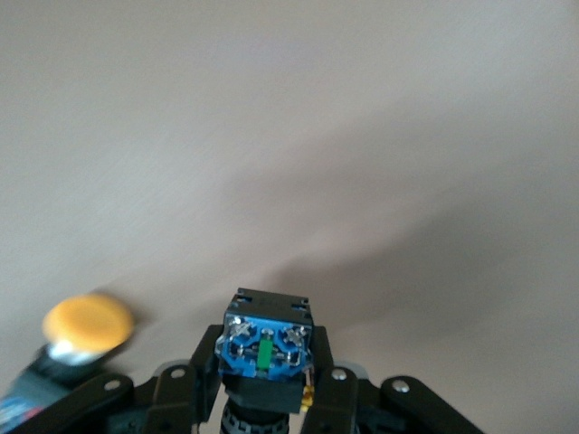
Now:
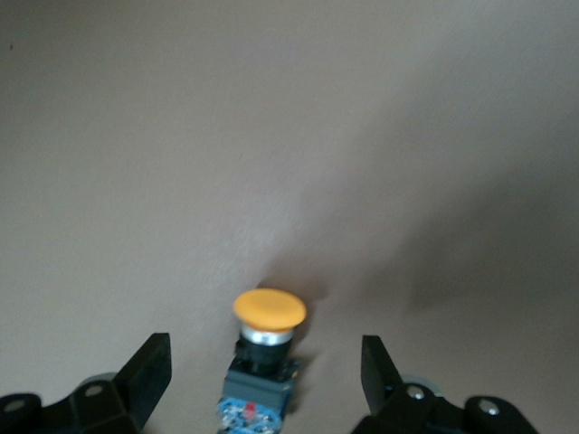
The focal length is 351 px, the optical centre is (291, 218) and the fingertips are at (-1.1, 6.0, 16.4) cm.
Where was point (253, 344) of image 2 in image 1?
[54, 358]
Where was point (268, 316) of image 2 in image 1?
[78, 335]
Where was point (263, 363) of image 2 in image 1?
[60, 378]
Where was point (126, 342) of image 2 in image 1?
out of view
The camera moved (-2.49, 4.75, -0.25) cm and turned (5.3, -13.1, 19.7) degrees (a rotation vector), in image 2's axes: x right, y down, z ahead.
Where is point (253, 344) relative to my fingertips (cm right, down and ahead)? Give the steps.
Same point in image 1: (54, 358)
Lens distortion: small
With the camera's turn undone = (54, 358) rotated by (-5.3, 13.1, -19.7) degrees = (207, 436)
Shift in y = 436 - 344 = 92 px
Pixels from centre = 436 - 218 = 218 px
Depth = (focal length * move down - pixels from centre * move ahead) / shift = (351 * 4.75 - 218 * (-0.25)) / 92 = (1667.25 - (-54.5)) / 92 = 1721.75 / 92 = 18.7 cm
Right of the camera = (x - centre x) * depth / focal length = (253 - 291) * 18.7 / 351 = -2.0 cm
Down from the camera = (y - centre y) * depth / focal length = (344 - 218) * 18.7 / 351 = 6.7 cm
Offset = (right, down, depth) - fingertips = (-2.0, 6.7, 18.7) - (-1.1, 6.0, 16.4) = (-0.9, 0.7, 2.3) cm
Between the fingers? no
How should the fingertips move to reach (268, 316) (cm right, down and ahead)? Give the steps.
Same point in image 1: (78, 335)
Lens distortion: small
With the camera's turn undone = (78, 335) rotated by (-5.3, 13.1, -19.7) degrees = (221, 409)
Shift in y = 409 - 316 = 93 px
Pixels from centre = 409 - 218 = 191 px
Depth = (focal length * move down - pixels from centre * move ahead) / shift = (351 * 4.75 - 191 * (-0.25)) / 93 = (1667.25 - (-47.75)) / 93 = 1715 / 93 = 18.4 cm
Right of the camera = (x - centre x) * depth / focal length = (268 - 291) * 18.4 / 351 = -1.2 cm
Down from the camera = (y - centre y) * depth / focal length = (316 - 218) * 18.4 / 351 = 5.1 cm
Offset = (right, down, depth) - fingertips = (-1.2, 5.1, 18.4) - (-1.1, 6.0, 16.4) = (-0.1, -0.9, 2.0) cm
Between the fingers? no
